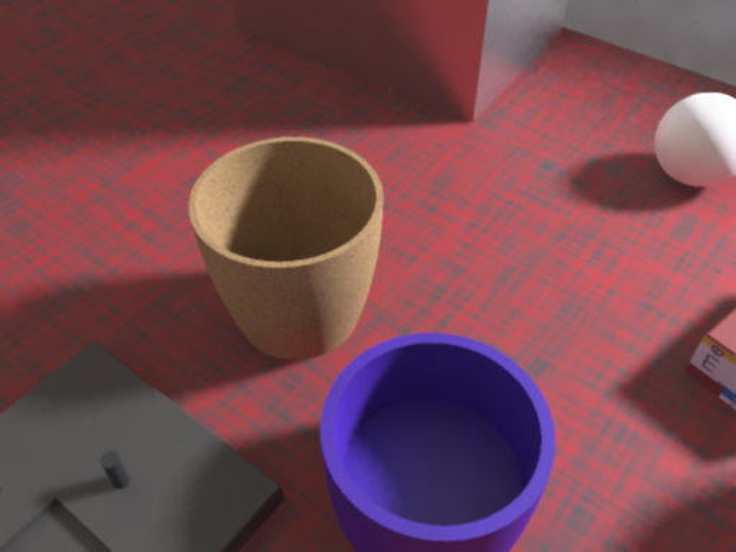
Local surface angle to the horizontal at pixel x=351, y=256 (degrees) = 89
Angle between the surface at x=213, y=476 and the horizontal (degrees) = 0
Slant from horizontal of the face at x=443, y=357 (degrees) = 90
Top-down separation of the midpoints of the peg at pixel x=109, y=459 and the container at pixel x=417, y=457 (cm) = 9.4
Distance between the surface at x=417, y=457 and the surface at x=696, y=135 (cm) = 18.1
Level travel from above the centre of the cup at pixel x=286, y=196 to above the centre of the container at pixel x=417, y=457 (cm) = 8.5
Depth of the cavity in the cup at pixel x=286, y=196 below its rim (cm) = 5.6
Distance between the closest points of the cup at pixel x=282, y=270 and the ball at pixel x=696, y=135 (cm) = 14.1
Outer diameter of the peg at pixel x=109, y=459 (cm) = 0.5
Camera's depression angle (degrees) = 48
